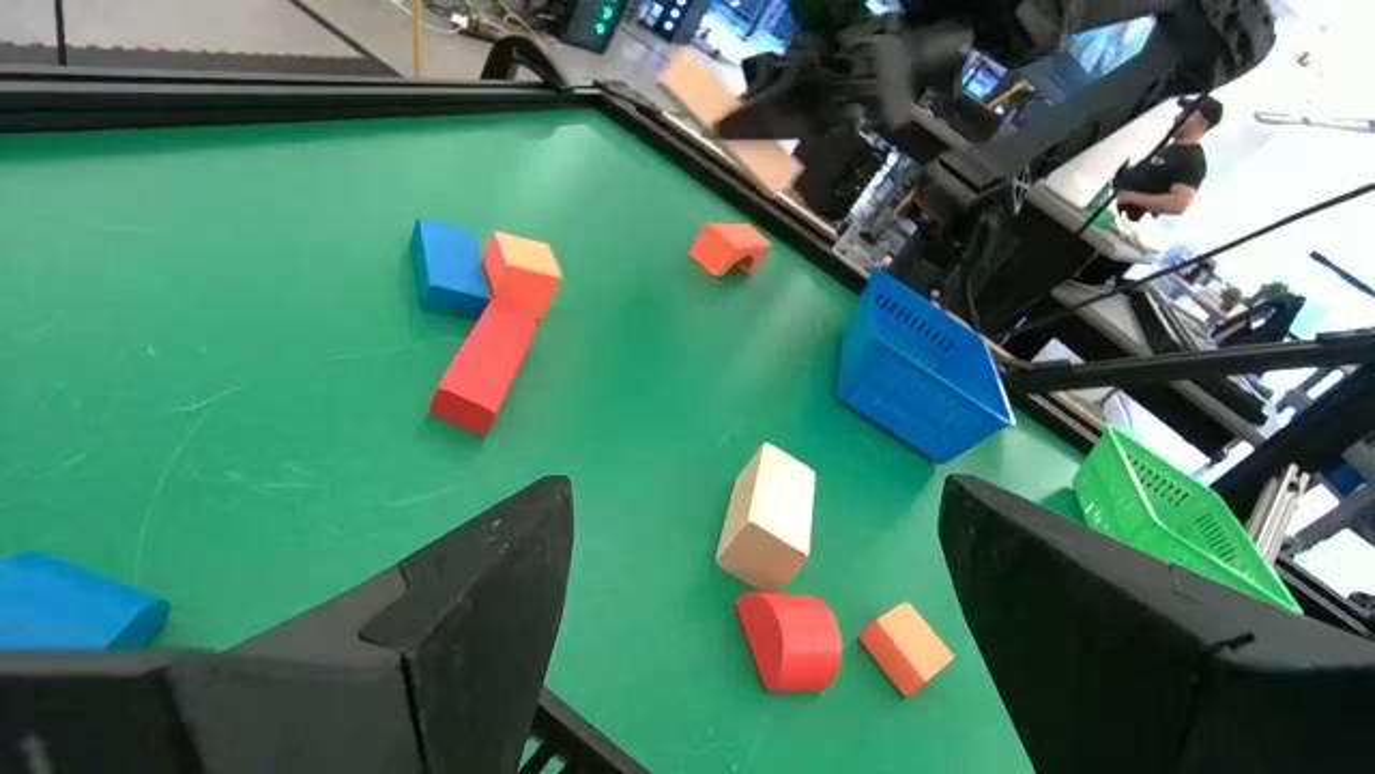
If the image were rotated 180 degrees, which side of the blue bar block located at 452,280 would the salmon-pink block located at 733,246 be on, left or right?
left

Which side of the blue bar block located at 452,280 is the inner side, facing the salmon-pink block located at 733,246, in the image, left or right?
right

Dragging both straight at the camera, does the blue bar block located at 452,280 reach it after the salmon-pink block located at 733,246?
no

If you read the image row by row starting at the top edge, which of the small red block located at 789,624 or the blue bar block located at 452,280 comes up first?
the blue bar block

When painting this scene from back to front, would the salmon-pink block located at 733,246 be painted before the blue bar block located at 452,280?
yes

